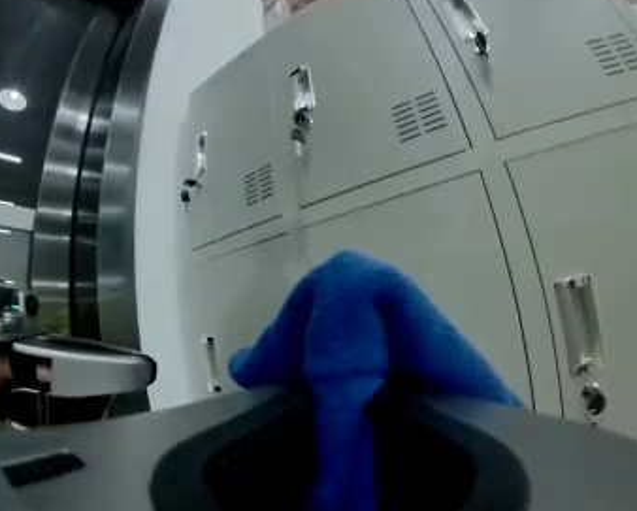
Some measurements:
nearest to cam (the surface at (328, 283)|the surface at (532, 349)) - the surface at (328, 283)
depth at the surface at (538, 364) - 247 millimeters
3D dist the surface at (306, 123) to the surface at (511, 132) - 309 millimeters
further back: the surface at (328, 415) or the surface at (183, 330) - the surface at (183, 330)
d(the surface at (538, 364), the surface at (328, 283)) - 298 millimeters
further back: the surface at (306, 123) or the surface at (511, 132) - the surface at (306, 123)
